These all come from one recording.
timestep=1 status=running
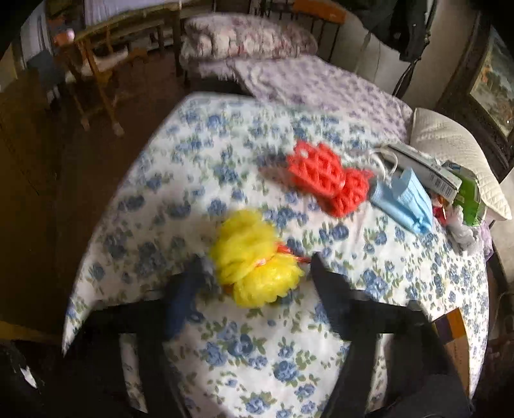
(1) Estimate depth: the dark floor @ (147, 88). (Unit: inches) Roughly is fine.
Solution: 48 in.
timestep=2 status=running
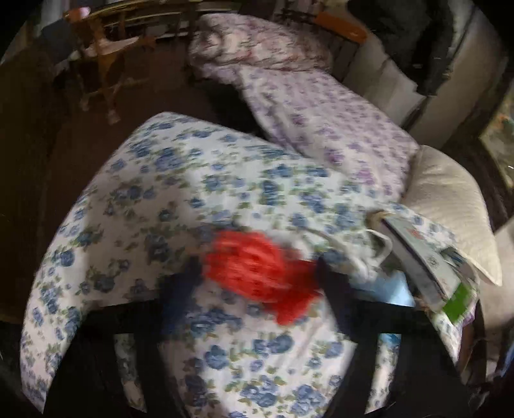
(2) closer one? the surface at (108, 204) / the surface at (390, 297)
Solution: The surface at (390, 297).
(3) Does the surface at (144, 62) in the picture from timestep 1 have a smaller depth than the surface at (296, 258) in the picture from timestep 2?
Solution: No.
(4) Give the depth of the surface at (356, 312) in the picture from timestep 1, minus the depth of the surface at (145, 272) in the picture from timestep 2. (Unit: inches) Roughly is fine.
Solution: -2 in.
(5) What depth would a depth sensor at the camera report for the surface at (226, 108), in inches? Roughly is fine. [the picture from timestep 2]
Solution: 44 in.
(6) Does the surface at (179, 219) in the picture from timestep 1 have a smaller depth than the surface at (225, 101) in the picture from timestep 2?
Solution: Yes.
